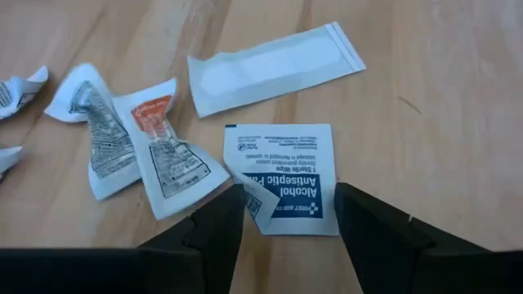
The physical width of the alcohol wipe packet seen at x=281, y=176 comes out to 1.7 inches.
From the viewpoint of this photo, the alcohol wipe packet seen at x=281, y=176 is 4.5 inches away.
